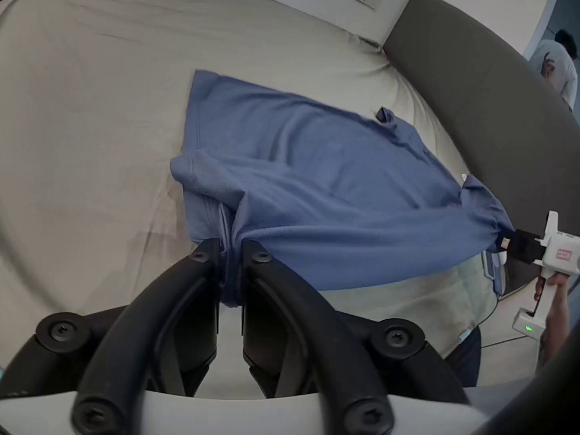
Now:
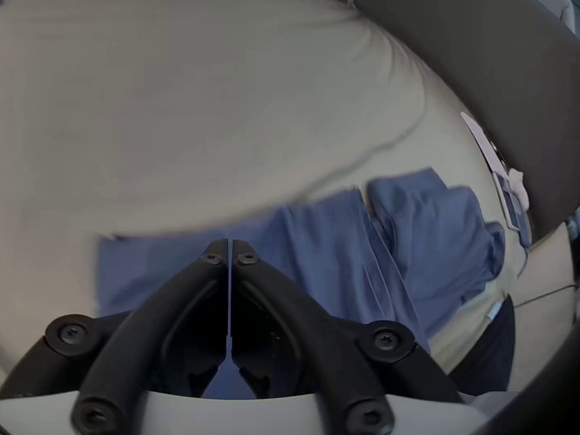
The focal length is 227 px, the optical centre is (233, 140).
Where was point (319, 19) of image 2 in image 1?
[357, 69]
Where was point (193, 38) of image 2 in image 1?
[263, 77]
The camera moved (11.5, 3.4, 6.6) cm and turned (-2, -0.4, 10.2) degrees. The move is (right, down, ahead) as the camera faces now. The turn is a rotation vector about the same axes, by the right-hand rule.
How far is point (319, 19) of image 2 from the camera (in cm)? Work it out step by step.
In image 1: (357, 69)
Lens distortion: too large to triangulate
Estimated depth ≈ 62.1 cm
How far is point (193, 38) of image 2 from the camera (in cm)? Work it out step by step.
In image 1: (263, 77)
Lens distortion: too large to triangulate
Estimated depth ≈ 39.7 cm
